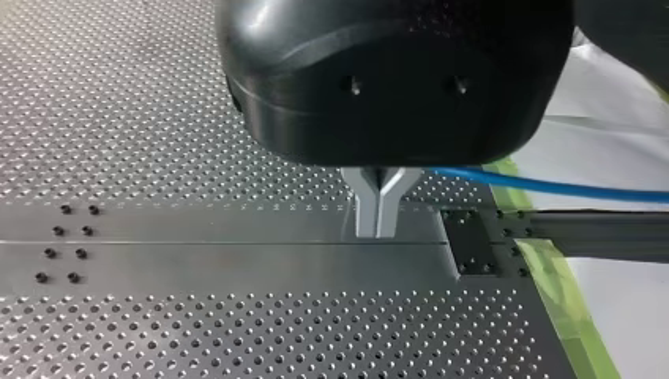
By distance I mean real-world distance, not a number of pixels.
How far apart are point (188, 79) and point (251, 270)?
359mm

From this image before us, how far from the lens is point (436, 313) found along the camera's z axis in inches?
20.68

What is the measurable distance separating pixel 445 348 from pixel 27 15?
824 mm

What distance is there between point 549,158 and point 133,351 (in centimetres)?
61.7

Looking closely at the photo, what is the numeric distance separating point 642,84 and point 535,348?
26.46 inches

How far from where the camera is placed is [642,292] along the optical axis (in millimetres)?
584

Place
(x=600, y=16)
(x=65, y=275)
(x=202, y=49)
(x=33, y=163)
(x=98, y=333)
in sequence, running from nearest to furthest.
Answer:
(x=98, y=333) → (x=65, y=275) → (x=33, y=163) → (x=202, y=49) → (x=600, y=16)

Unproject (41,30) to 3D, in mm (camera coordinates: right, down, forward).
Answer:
(-474, -276, 762)

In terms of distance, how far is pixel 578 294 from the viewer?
56.8cm

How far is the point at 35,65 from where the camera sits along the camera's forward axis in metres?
0.705

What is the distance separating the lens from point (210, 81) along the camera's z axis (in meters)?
0.738

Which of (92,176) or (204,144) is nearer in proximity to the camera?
(92,176)

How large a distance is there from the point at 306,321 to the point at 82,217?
281 mm

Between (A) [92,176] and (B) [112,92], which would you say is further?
(B) [112,92]

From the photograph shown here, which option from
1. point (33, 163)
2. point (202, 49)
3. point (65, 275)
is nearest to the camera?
point (65, 275)

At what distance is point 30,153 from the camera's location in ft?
1.952

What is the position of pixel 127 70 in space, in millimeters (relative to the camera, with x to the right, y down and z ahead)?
(-322, -203, 728)

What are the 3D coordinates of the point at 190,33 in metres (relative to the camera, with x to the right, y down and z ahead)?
(-0.253, -0.288, 0.814)

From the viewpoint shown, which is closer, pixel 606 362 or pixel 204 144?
pixel 606 362

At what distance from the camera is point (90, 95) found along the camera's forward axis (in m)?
0.679

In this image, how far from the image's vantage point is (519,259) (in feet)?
1.934

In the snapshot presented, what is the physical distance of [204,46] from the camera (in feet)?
2.607

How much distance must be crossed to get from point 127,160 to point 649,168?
2.519 ft
